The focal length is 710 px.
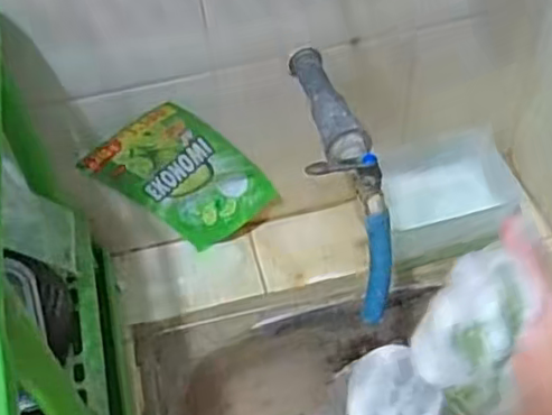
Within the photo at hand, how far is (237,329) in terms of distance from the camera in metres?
0.753

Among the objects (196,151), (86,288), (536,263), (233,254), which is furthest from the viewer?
(233,254)

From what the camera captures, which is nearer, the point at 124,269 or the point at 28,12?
the point at 28,12

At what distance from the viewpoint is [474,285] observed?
39.9 cm

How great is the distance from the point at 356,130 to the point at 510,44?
0.275 metres

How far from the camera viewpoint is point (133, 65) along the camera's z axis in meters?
0.653

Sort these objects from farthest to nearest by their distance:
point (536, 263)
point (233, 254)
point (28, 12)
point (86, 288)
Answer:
point (233, 254) → point (86, 288) → point (28, 12) → point (536, 263)

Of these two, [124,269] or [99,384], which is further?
[124,269]

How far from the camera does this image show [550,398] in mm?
370

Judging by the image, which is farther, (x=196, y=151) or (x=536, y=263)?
(x=196, y=151)

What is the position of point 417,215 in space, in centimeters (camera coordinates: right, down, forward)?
(16.1, 0.9, 79.9)

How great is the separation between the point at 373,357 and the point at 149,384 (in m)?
0.311

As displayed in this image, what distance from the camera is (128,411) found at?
25.77 inches

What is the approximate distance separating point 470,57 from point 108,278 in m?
0.457

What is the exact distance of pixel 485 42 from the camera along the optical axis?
2.512 feet

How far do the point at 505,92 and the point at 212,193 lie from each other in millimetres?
346

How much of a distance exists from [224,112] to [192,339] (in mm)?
236

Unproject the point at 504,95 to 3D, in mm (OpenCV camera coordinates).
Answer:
(257, -126, 786)

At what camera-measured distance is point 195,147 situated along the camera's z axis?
2.417ft

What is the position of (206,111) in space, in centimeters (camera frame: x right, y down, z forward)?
(-6.7, -9.3, 70.4)

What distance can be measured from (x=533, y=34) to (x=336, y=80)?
0.225m

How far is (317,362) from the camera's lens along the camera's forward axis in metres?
0.802

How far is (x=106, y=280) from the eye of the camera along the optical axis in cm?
75.7
